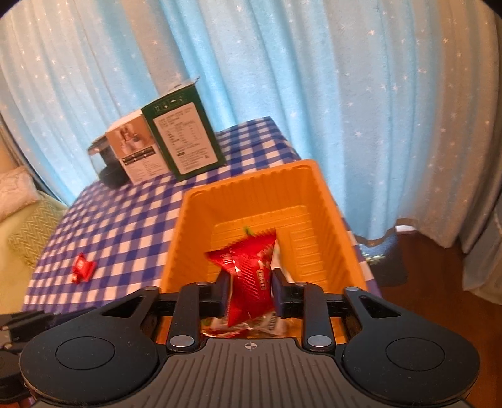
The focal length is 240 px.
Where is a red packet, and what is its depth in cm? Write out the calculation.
Pixel: (248, 276)
Opposite edges: (239, 239), (263, 315)
Apparent size = √((263 - 239)² + (315 - 239)²) = 80 px
True size ≈ 4.7 cm
Depth = focal length · true size / apparent size = 240 · 4.7 / 80 = 14.1 cm
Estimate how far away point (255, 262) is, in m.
0.13
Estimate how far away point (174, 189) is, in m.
0.52
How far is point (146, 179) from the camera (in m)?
0.62
